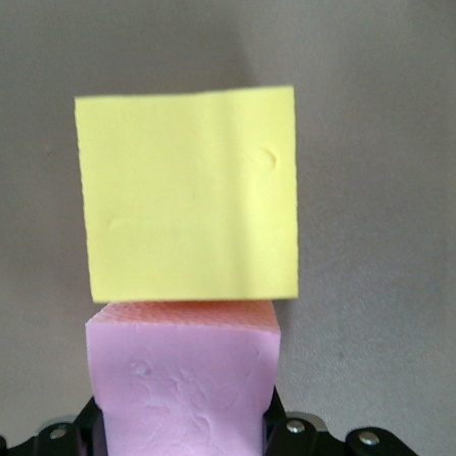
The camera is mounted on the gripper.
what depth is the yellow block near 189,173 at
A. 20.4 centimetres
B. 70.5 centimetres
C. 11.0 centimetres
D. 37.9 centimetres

C

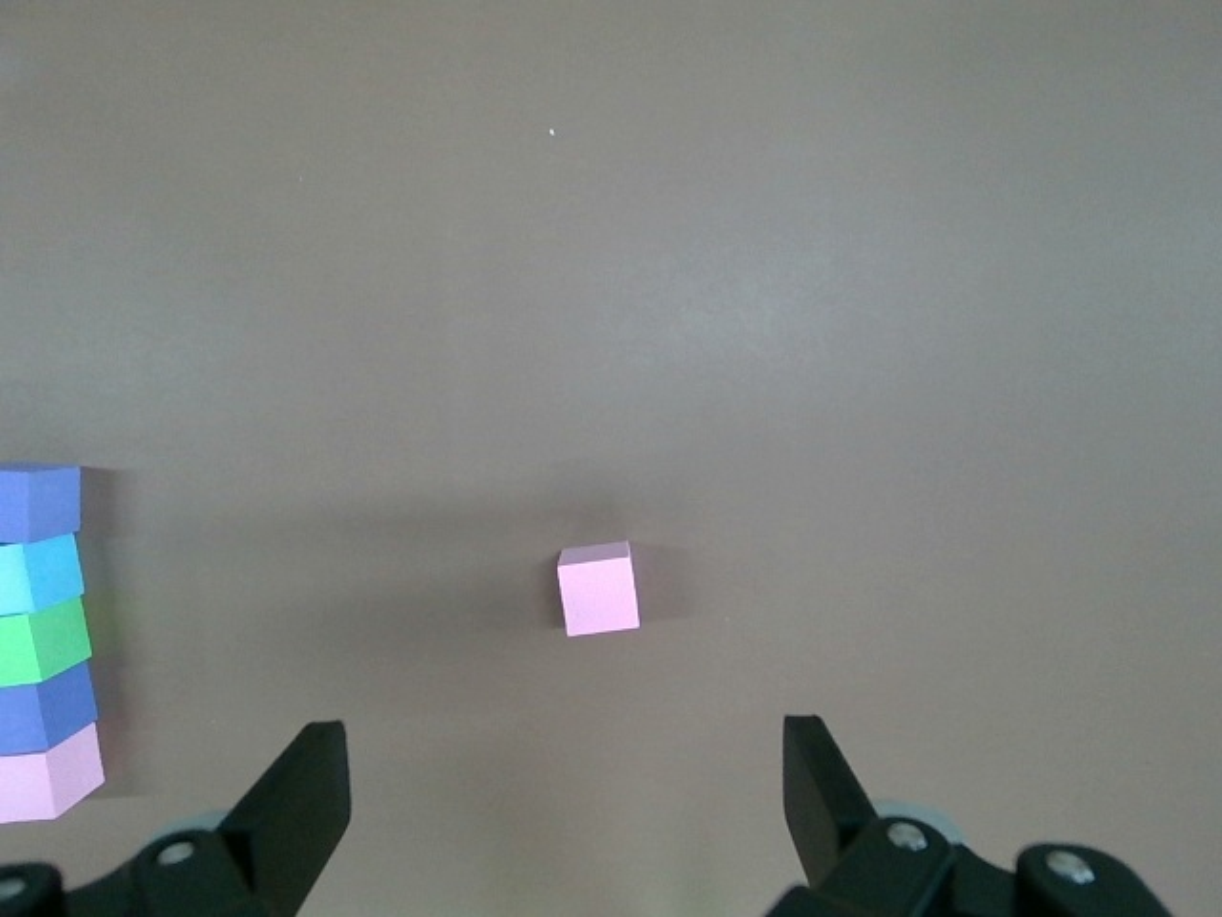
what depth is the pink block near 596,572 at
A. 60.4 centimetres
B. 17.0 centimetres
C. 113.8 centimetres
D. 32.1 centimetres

A

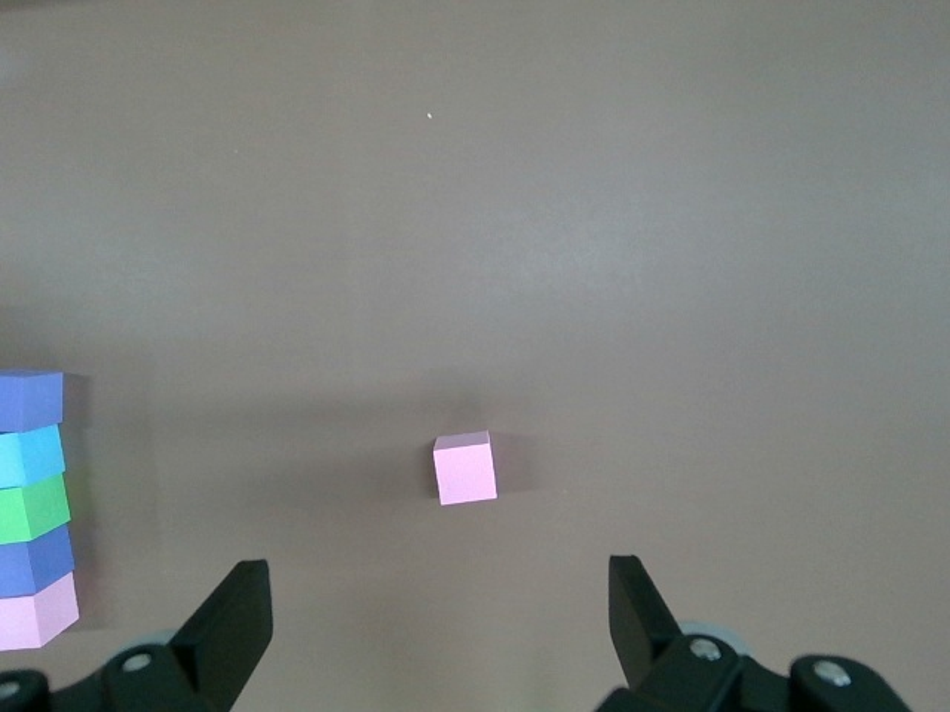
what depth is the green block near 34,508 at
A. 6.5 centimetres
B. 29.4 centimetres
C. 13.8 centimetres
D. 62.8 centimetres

D

